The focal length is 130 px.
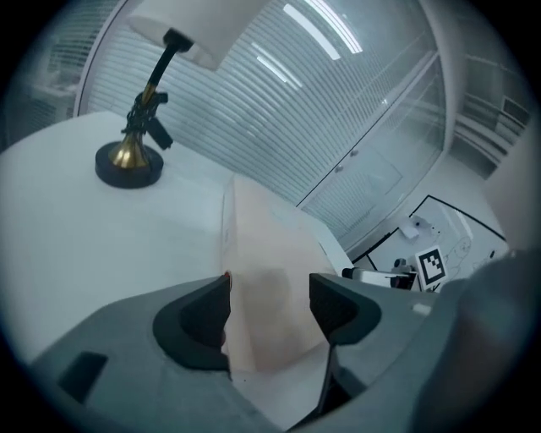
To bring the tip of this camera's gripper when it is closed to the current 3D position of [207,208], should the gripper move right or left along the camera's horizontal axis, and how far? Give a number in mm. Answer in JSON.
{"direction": "left", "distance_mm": 136}

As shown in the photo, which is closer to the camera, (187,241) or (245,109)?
(187,241)

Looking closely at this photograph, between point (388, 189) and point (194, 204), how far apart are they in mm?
1250

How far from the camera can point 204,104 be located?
0.974ft

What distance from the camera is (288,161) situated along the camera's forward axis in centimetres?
50.6

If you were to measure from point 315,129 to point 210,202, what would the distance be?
0.470 metres

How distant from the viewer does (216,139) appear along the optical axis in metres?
0.383

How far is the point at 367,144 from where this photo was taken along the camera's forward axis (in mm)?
501

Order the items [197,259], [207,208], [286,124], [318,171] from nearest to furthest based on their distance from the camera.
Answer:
1. [197,259]
2. [207,208]
3. [286,124]
4. [318,171]

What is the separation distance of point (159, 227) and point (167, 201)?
5.9 centimetres

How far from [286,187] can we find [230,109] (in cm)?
38.5

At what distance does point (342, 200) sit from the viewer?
73.9 cm

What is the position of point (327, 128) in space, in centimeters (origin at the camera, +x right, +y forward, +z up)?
(23.1, 43.9, 34.9)

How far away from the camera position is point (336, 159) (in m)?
0.539

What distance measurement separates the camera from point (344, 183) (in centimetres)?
64.6

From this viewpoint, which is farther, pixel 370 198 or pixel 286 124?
pixel 370 198

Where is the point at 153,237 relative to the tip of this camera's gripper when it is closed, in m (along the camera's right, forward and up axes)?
(-0.160, 0.020, 0.023)

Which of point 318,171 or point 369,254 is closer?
point 318,171

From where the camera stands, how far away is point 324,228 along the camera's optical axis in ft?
2.403

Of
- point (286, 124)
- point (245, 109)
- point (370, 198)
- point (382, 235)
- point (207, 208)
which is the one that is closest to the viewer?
point (207, 208)

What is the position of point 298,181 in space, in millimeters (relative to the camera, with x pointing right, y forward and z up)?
(130, 574, 150)

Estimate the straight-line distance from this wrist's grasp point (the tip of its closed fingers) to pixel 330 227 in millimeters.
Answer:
900

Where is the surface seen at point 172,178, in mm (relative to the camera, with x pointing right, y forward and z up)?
(-206, 225, 75)

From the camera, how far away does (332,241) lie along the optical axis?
2.192 feet

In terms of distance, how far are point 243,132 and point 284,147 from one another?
16.6 cm

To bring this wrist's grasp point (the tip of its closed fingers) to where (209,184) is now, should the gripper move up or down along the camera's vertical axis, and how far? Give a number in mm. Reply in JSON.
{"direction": "up", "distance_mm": 127}

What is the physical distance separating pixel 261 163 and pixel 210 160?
0.629 ft
